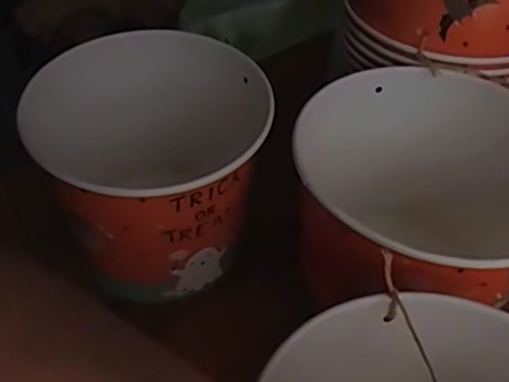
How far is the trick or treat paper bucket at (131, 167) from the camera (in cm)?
44.1
